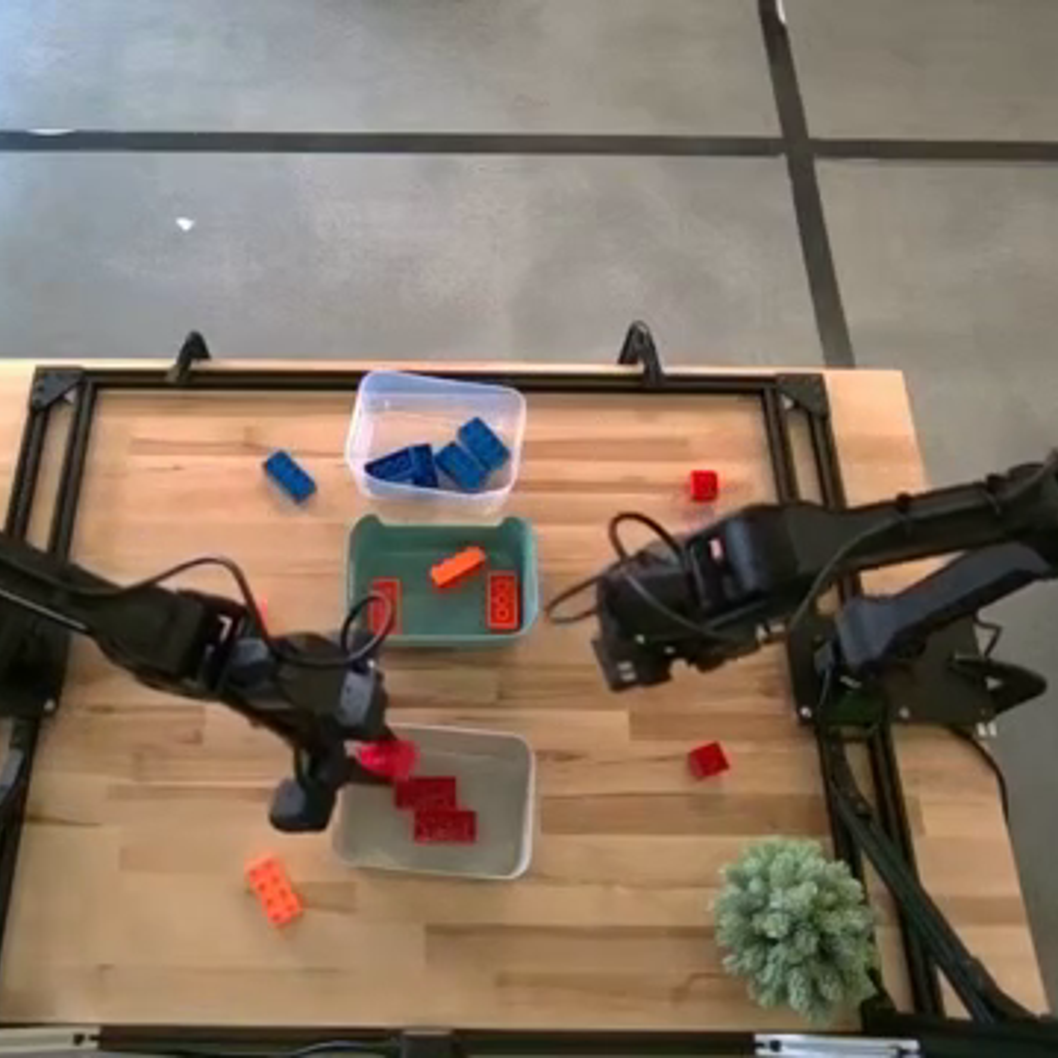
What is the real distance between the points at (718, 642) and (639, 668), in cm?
7.2
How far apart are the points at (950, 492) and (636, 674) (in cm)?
28.0
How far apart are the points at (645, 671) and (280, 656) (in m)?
0.318
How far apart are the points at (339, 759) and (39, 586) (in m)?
0.289
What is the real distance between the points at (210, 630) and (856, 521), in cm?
48.7
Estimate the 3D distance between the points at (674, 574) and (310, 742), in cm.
33.5
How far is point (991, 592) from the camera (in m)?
0.770
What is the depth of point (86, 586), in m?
0.702
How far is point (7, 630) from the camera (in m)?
0.902
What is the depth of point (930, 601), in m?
0.830
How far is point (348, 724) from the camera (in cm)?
75.8
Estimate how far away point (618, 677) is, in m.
0.799
